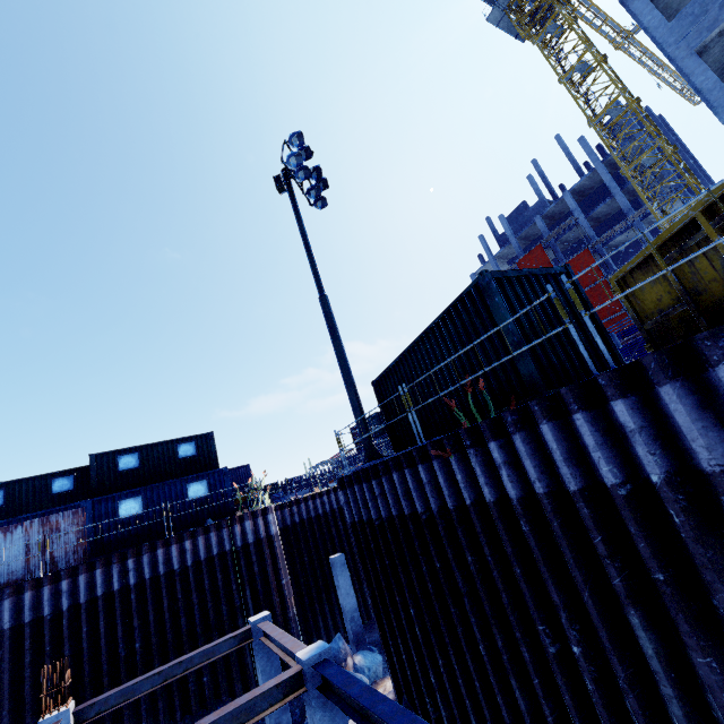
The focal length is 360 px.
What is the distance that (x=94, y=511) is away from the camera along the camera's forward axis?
16.1 meters

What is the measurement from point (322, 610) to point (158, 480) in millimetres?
11497

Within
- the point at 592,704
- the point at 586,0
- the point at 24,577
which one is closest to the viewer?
the point at 592,704

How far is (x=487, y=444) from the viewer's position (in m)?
6.05

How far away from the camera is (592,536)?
181 inches

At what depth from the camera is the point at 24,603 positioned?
1234cm

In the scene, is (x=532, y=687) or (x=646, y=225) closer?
(x=532, y=687)

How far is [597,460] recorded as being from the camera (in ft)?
14.6

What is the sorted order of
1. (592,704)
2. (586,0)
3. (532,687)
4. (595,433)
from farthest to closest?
(586,0)
(532,687)
(592,704)
(595,433)

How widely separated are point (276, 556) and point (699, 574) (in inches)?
630

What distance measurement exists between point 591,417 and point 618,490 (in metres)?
0.87

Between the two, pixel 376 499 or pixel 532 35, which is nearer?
pixel 376 499

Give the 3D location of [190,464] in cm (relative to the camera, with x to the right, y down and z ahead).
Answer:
(-985, 588, 2080)

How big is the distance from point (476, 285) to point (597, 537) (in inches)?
178

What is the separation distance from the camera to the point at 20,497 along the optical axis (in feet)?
61.8

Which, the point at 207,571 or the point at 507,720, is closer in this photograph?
the point at 507,720

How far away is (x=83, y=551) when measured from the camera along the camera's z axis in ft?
50.4

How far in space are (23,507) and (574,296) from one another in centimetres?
2598

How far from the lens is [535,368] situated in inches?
249

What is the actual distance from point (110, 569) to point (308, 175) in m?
16.5

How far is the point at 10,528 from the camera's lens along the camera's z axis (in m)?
14.7

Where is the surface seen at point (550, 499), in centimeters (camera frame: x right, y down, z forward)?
(263, 192, 506)

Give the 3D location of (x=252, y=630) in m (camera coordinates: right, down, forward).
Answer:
(-3.35, 8.25, 11.11)
